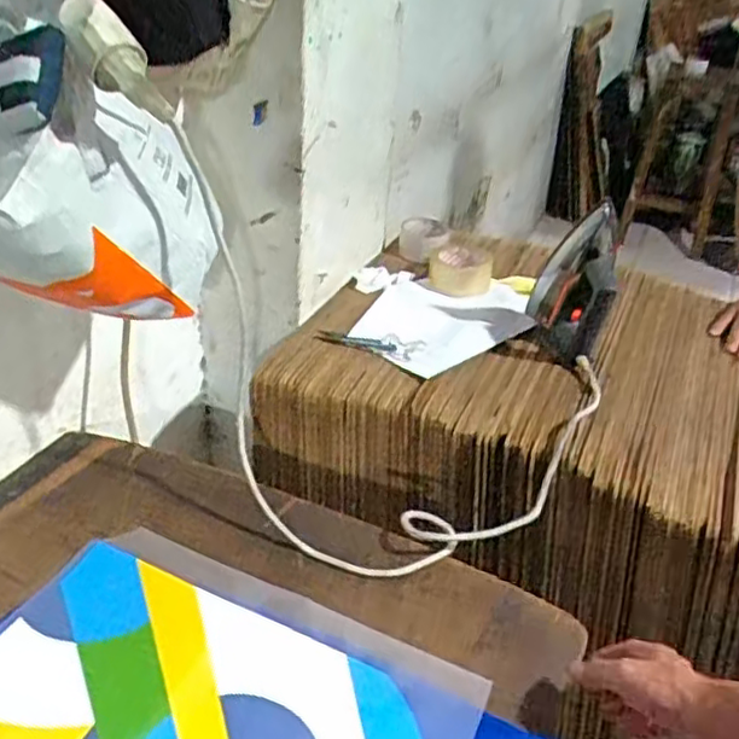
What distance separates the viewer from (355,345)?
104.6 cm

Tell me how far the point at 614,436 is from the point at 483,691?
1.289ft

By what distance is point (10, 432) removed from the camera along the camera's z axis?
87.6cm

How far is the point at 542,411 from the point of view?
94.6 cm

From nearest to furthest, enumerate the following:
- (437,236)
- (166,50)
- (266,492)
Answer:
(166,50) < (266,492) < (437,236)

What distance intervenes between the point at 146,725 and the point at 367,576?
0.245 m

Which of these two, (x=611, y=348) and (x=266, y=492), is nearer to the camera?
(x=266, y=492)

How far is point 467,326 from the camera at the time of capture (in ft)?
3.640

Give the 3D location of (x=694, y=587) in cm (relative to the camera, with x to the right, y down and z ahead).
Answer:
(36.8, 24.7, 84.8)

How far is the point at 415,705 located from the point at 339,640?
90 millimetres

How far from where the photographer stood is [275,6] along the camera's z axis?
0.835 meters

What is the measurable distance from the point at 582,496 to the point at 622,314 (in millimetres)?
377

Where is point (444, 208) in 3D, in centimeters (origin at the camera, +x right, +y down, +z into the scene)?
(25.0, -53.3, 247.9)

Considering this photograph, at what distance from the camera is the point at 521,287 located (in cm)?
120.5

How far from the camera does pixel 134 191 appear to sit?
0.630m

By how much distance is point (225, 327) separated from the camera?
44.90 inches

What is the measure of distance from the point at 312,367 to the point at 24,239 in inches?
19.21

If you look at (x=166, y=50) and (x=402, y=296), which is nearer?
(x=166, y=50)

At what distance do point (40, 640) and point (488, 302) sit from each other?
0.776 metres

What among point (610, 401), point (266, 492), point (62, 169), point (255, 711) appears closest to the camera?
point (62, 169)

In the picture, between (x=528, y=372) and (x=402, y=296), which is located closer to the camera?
(x=528, y=372)

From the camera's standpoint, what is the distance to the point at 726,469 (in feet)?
2.949

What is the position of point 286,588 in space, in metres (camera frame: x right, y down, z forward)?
(-0.082, 0.217, 0.742)
